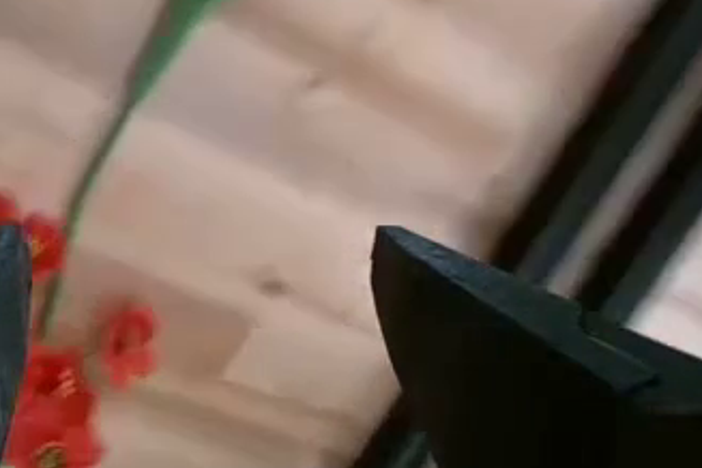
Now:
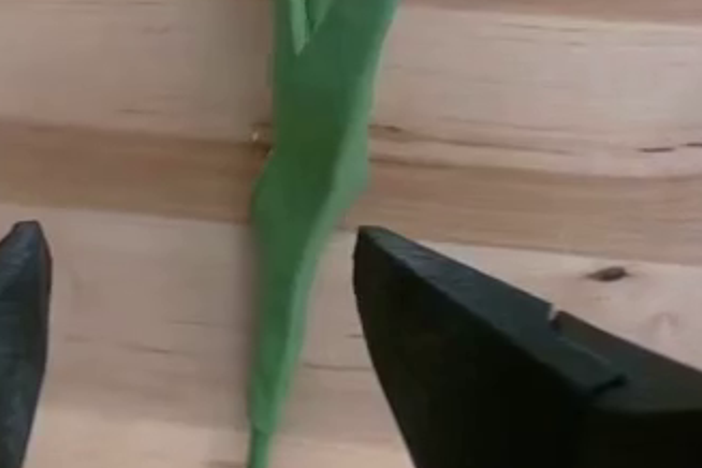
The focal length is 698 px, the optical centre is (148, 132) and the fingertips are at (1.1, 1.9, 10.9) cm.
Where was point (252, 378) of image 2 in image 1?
[135, 74]
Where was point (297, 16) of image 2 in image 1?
out of view
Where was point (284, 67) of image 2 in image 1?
out of view
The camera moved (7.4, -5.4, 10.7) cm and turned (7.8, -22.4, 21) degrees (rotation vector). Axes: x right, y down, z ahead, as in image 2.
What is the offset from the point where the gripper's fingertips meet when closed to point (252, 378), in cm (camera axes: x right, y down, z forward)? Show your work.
Match in image 1: (135, 74)
Lens distortion: small
Without the rotation = (135, 74) rotated by (-7.8, 22.4, -21) degrees = (410, 124)
Disparity in y = 124 - 378 = -254 px
Pixels from centre = 124 - 132 = -8 px
Depth = (focal length * move down - pixels from centre * move ahead) / disparity = (698 * (-5.4) - (-8) * 10.7) / (-254) = (-3769.2 - (-85.6)) / (-254) = -3683.6 / (-254) = 14.5 cm
Right of the camera = (x - centre x) * depth / focal length = (252 - 148) * 14.5 / 698 = 2.2 cm
Down from the camera = (y - centre y) * depth / focal length = (378 - 132) * 14.5 / 698 = 5.1 cm
Offset = (right, down, depth) - fingertips = (2.2, 5.1, 14.5) - (1.1, 1.9, 10.9) = (1.1, 3.2, 3.6) cm
Would closing now pinch that exact spot? no
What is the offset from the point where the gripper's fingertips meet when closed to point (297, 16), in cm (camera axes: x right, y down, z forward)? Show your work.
Match in image 1: out of view, so can't triangulate
Estimated depth: about 12.3 cm
Right of the camera = (x - centre x) * depth / focal length = (297 - 148) * 12.3 / 698 = 2.6 cm
Down from the camera = (y - centre y) * depth / focal length = (16 - 132) * 12.3 / 698 = -2.0 cm
Offset = (right, down, depth) - fingertips = (2.6, -2.0, 12.3) - (1.1, 1.9, 10.9) = (1.5, -3.9, 1.4) cm
Would closing now pinch that exact spot? no
